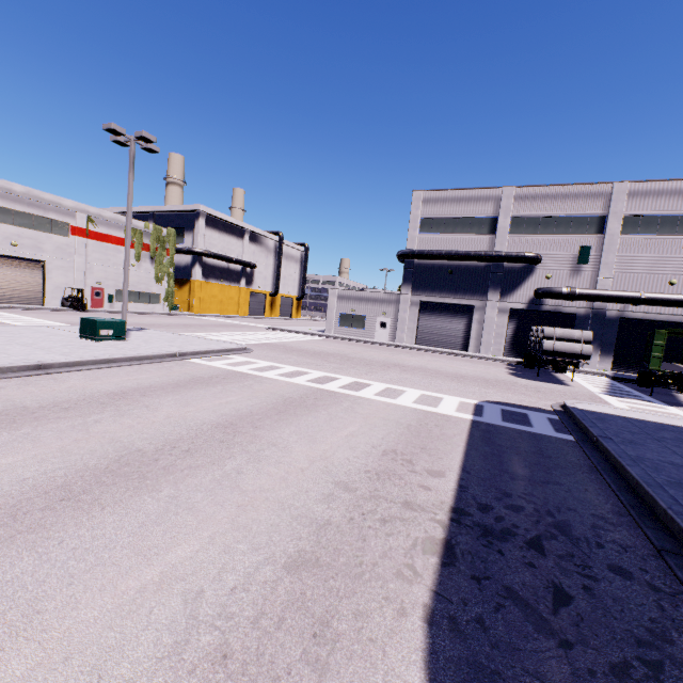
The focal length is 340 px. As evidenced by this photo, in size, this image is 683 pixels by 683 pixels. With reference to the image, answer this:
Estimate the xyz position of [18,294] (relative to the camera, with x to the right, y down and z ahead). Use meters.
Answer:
(-30.60, -4.50, 32.38)

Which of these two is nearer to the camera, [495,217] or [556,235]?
[556,235]

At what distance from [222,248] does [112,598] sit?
5751cm

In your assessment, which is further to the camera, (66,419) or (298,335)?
(298,335)

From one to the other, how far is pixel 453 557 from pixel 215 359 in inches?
551

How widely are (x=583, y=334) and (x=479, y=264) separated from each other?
1423 centimetres

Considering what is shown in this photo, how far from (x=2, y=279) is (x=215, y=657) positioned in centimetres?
4216

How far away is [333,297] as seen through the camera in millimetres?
37156

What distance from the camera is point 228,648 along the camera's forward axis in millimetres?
2789

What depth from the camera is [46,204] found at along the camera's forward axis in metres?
33.2

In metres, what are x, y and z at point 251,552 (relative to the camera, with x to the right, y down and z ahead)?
(-1.03, 2.40, 3.89)

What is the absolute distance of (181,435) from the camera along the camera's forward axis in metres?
6.89

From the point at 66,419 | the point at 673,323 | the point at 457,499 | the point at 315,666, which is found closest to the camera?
the point at 315,666

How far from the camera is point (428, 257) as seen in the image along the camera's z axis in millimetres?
32156

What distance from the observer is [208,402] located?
30.3ft

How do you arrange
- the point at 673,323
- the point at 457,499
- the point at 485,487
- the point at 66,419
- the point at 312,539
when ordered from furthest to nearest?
the point at 673,323, the point at 66,419, the point at 485,487, the point at 457,499, the point at 312,539

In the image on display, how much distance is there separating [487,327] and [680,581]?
28.8 metres

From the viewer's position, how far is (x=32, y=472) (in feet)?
16.5

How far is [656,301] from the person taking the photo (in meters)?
25.2

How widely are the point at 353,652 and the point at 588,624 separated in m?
2.41

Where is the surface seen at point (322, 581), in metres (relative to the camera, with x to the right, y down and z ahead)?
(-0.20, 2.51, 3.58)

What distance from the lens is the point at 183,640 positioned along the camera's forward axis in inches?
111

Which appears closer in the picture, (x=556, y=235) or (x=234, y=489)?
(x=234, y=489)
